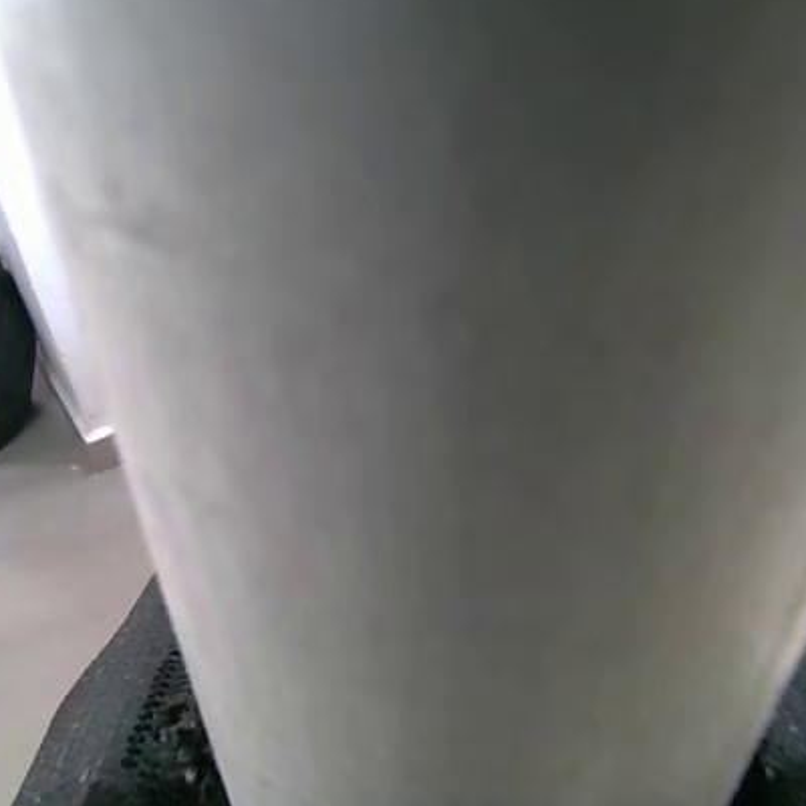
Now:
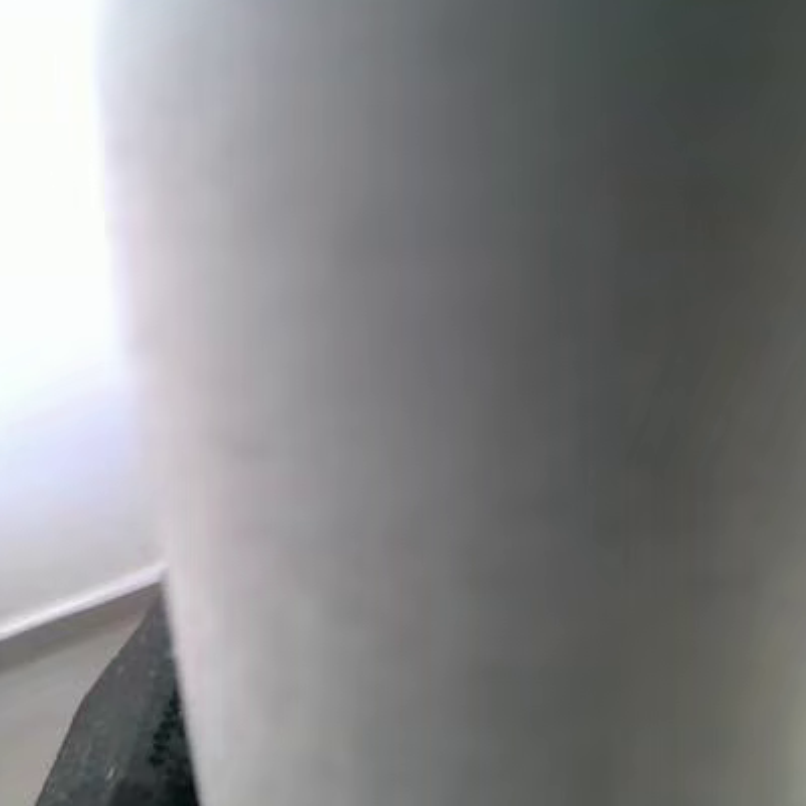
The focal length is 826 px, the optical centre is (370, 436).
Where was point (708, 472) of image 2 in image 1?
out of view
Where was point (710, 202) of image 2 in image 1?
out of view
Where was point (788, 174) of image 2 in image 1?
out of view
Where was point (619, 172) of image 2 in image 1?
out of view
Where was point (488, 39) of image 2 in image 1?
out of view
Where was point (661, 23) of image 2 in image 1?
out of view
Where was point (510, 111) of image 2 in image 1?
out of view
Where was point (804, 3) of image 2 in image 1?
out of view
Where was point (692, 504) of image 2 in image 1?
out of view
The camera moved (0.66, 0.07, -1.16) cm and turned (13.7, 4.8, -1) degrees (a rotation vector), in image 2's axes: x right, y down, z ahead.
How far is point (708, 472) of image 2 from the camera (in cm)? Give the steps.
Same point in image 1: out of view, so can't triangulate
Depth by eye ~ 5.2 cm
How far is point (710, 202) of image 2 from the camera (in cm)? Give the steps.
Same point in image 1: out of view, so can't triangulate
Depth by eye ~ 4.6 cm
